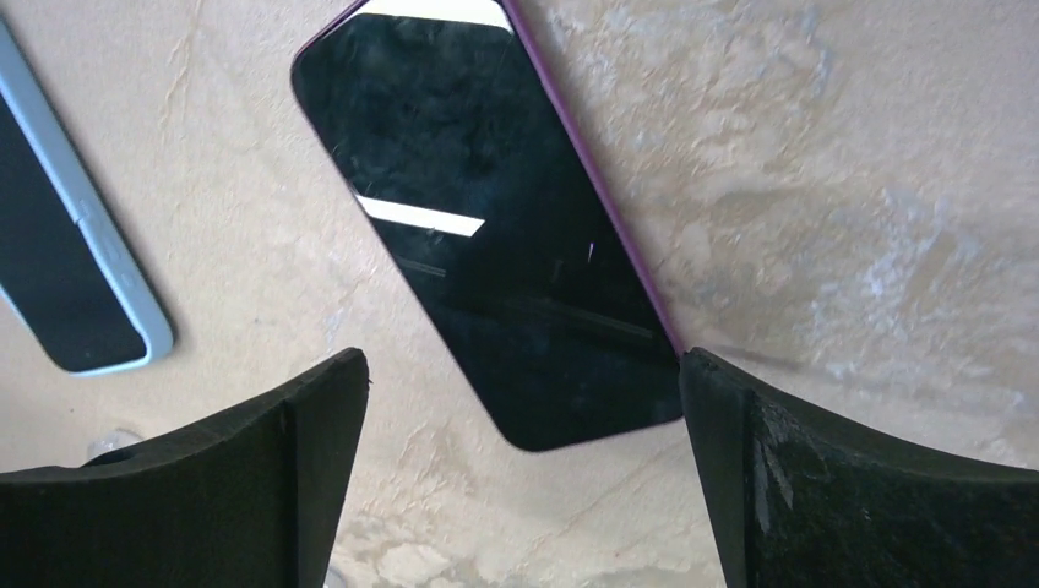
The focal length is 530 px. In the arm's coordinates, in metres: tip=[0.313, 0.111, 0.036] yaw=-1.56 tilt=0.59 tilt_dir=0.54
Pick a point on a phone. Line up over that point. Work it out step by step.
Phone: at (426, 97)
Going straight down, the gripper lands at: (544, 328)
Gap right in the picture ≈ -0.032 m
Gap up in the picture ≈ 0.068 m
Picture right, in the arm's axes = (cos(yaw), sin(yaw)) = (cos(-1.56), sin(-1.56)) = (0.011, -1.000)
Picture up, in the arm's axes = (-sin(yaw), cos(yaw)) = (1.000, 0.011)
Move = gap right × picture right + gap up × picture up = -0.032 × (0.011, -1.000) + 0.068 × (1.000, 0.011) = (0.068, 0.033) m
Target = tip + move = (0.313, 0.111) + (0.068, 0.033) = (0.381, 0.144) m
Length of the move = √(0.068² + 0.033²) = 0.076 m
Lined up already (within 0.02 m)? 0.076 ≥ 0.02, so no
